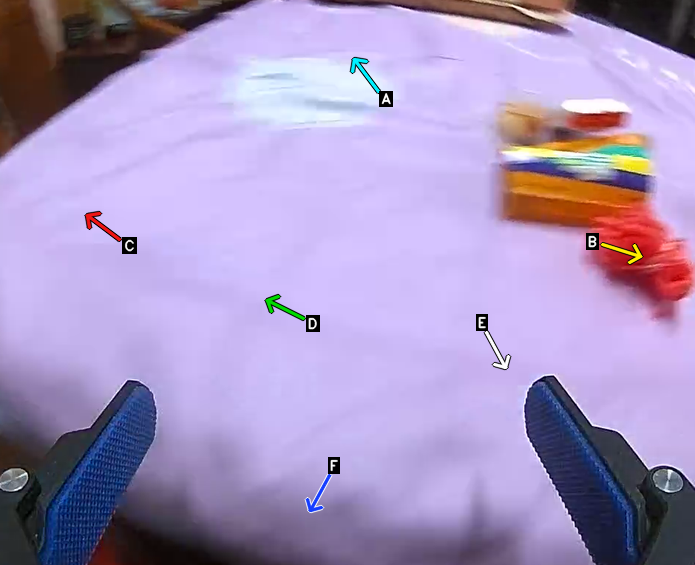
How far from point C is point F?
Approximately 207 millimetres

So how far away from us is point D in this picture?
Approximately 209 millimetres

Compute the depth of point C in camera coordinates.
Approximately 238 millimetres

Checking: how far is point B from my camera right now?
Approximately 221 millimetres

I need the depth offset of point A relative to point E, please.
Approximately 241 millimetres

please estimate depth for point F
Approximately 147 millimetres

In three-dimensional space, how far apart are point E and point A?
Approximately 367 millimetres

